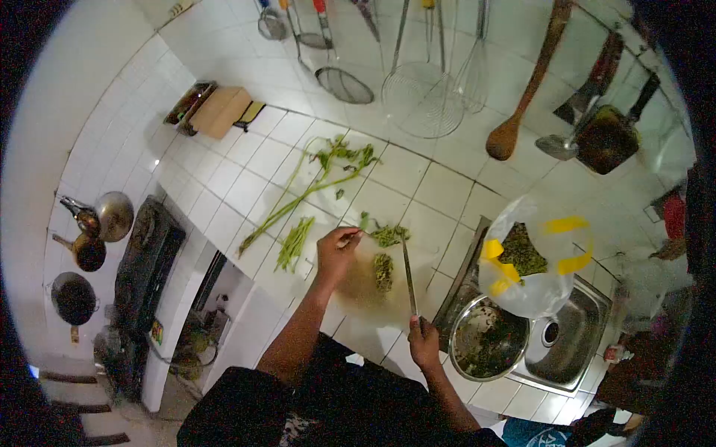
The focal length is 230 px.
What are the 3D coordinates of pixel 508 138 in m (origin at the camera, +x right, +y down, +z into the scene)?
(0.338, -0.177, 0.391)

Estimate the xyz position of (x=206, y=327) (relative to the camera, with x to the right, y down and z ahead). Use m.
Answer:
(-0.966, 0.715, 1.186)

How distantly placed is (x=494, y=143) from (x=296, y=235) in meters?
0.598

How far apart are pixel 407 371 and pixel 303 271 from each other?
0.414m

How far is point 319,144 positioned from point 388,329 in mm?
633

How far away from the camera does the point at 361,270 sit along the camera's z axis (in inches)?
23.80

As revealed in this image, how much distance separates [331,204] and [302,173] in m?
0.155

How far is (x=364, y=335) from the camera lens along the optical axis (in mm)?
570

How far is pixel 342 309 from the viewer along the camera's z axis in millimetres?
592

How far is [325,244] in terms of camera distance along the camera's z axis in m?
0.500

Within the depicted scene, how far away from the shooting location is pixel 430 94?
43.8 centimetres

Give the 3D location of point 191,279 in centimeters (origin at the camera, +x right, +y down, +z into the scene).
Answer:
(-83.3, 30.3, 95.3)

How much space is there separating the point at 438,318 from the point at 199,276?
1115 millimetres

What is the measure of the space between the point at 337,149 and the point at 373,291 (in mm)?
471

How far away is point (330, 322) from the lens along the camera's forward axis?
1.940ft

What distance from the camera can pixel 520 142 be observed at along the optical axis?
36.8 cm

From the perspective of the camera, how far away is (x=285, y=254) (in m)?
0.674

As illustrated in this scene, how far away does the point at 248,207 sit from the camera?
0.749 meters
